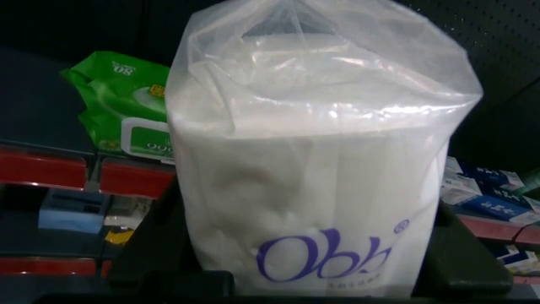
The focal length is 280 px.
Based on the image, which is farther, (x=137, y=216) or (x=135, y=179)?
(x=137, y=216)

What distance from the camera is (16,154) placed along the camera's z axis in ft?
0.95

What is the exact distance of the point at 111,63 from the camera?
0.880ft

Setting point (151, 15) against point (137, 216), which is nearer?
point (151, 15)

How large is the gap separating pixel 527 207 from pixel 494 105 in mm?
255

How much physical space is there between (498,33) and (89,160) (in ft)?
2.44

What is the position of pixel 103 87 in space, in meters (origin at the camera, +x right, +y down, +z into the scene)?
(-0.146, -0.059, 0.245)

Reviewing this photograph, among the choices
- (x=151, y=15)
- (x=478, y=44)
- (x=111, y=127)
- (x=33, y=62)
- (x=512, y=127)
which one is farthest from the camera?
(x=512, y=127)

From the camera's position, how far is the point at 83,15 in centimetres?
43.6

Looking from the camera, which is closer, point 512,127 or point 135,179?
point 135,179

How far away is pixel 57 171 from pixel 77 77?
12.2 cm

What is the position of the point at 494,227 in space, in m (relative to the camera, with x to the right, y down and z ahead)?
(0.493, 0.160, 0.599)

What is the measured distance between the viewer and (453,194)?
0.52 metres

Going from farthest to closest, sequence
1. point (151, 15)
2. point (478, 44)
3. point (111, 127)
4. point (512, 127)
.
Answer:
1. point (512, 127)
2. point (478, 44)
3. point (151, 15)
4. point (111, 127)

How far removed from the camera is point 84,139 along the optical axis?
12.70 inches

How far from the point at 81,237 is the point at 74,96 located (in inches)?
16.40

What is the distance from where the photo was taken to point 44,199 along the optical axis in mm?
595

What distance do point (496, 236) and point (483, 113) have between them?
1.005ft

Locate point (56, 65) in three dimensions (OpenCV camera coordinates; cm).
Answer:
(-27.9, -11.7, 36.6)

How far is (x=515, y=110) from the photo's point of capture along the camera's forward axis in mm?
692

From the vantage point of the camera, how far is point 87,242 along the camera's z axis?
0.62 meters

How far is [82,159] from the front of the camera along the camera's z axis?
313mm

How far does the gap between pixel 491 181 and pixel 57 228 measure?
3.079 feet
